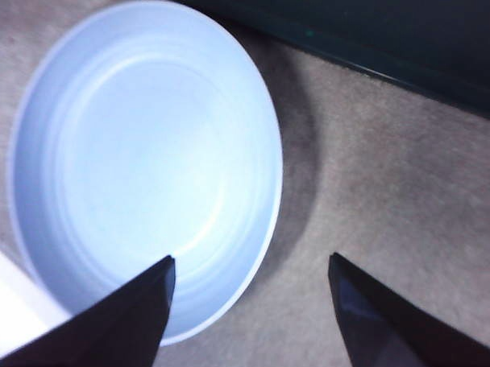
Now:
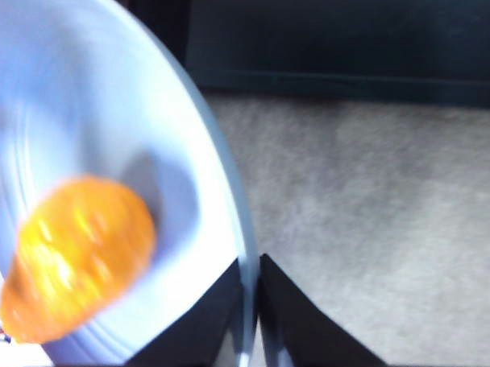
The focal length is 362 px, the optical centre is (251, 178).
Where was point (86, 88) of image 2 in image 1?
out of view
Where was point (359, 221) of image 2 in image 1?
[350, 197]
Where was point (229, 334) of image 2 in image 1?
on the gripper
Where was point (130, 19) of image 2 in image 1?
moved
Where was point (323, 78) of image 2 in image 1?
[361, 47]
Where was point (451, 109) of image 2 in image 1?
[474, 113]
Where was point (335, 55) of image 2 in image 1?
[381, 28]
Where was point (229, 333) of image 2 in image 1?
on the gripper
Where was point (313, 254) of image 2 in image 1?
[292, 219]
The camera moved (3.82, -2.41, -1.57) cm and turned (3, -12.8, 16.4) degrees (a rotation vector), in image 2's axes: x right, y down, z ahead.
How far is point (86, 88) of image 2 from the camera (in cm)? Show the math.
Match in image 1: out of view, so can't triangulate
Estimated depth ≈ 14.5 cm
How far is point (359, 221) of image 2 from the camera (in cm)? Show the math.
Match in image 1: (350, 197)
Lens distortion: small
Corrected for the turn = (350, 197) rotated by (-3, 12.8, -16.4) degrees = (448, 175)
Shift in x = 448 − 359 = 89 px
Pixels from centre = 448 − 251 = 197 px
Depth = (focal length × move right − pixels from centre × move ahead) / shift = (362 × 3.82 − 197 × (-1.57)) / 89 = (1382.84 − (-309.29)) / 89 = 1692.13 / 89 = 19.0 cm
